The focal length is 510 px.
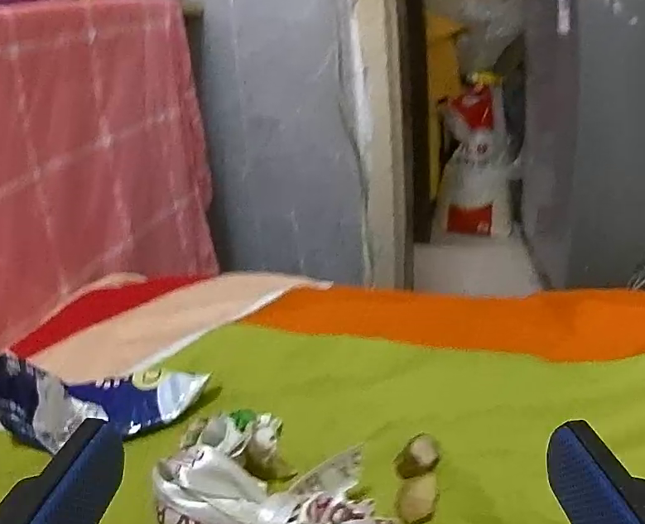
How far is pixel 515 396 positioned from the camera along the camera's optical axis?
22.8 cm

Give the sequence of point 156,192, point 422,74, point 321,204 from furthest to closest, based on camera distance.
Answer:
point 422,74
point 321,204
point 156,192

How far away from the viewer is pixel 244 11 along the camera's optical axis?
613 millimetres

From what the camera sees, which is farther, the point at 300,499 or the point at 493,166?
the point at 493,166

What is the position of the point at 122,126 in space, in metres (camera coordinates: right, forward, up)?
(-0.203, 0.478, 0.139)

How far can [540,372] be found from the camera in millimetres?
240

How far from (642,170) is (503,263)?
1.835ft

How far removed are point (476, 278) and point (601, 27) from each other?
752mm

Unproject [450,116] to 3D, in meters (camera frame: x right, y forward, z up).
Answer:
(0.387, 1.477, 0.446)

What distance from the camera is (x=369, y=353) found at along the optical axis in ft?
0.893

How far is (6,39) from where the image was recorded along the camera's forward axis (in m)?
0.316

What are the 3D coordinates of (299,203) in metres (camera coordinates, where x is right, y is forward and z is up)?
(-0.033, 0.722, 0.084)

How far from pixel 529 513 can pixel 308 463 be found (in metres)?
0.098

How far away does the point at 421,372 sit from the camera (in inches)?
9.98

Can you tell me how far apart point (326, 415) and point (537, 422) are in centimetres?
10.0

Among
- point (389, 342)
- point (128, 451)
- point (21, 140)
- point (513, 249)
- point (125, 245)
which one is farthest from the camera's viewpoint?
point (513, 249)

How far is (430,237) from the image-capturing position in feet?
5.218

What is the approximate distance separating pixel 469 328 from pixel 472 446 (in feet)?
0.309

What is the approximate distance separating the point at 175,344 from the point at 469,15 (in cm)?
152.8

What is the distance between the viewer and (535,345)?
0.263m

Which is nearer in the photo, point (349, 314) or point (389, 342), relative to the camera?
point (389, 342)

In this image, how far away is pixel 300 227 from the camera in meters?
0.737
